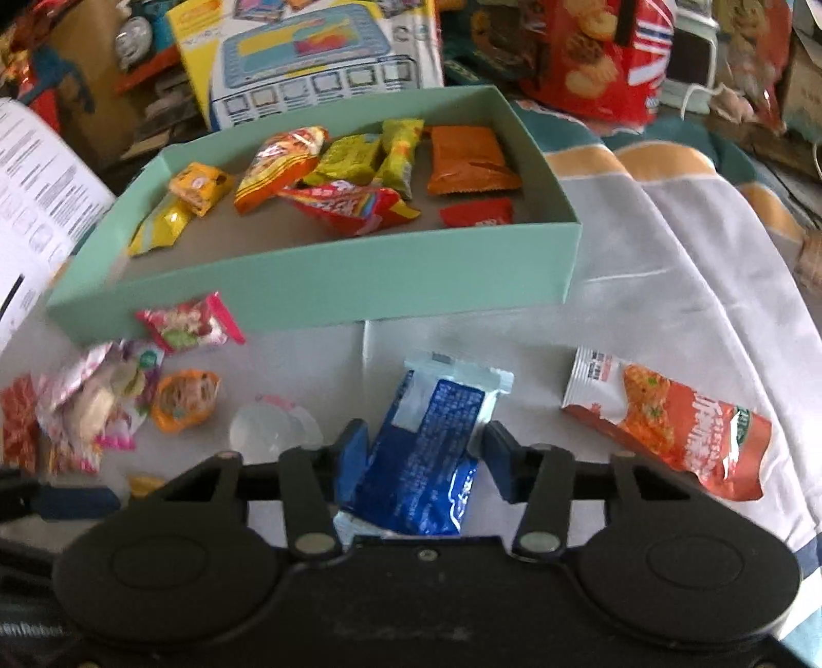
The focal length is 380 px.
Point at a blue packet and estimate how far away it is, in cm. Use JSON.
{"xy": [415, 483], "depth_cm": 14.9}
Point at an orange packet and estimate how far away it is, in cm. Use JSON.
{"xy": [286, 159], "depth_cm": 28.4}
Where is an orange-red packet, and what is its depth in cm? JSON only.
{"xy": [700, 434], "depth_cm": 14.4}
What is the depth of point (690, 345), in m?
0.187
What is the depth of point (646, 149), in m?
0.302
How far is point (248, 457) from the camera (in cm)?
16.9
